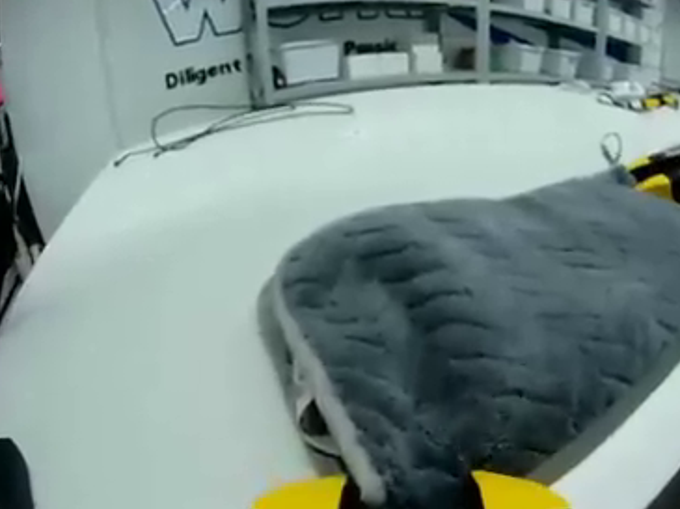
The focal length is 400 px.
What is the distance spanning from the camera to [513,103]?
0.885 m

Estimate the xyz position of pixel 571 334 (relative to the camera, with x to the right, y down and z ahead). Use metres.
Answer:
(0.093, 0.031, 0.138)

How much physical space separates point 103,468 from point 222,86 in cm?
279.5

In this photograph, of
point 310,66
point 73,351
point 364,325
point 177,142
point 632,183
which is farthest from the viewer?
point 310,66

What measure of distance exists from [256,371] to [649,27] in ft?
17.881

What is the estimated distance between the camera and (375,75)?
2.528 metres

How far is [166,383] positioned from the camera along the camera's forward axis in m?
0.187

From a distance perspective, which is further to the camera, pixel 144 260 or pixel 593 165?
pixel 593 165

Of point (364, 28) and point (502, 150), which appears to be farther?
point (364, 28)

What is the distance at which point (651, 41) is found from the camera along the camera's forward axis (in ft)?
10.467

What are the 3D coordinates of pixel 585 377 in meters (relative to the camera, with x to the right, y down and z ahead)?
(0.094, 0.046, 0.125)

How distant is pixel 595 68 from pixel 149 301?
13.773 ft

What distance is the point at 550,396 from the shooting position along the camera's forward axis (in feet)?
0.383

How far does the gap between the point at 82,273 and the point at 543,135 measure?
66.3 centimetres

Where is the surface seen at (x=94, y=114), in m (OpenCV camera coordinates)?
(-1.720, -0.993, 2.222)

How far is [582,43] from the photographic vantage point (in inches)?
122.26

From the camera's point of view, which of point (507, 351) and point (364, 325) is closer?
point (507, 351)

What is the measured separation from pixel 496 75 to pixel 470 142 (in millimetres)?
2597

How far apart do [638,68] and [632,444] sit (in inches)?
200.91

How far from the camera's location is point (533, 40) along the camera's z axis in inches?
124.45

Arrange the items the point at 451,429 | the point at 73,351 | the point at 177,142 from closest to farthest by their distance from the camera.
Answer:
the point at 451,429 → the point at 73,351 → the point at 177,142

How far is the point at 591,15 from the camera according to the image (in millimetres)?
2603

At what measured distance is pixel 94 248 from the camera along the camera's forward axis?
373 millimetres
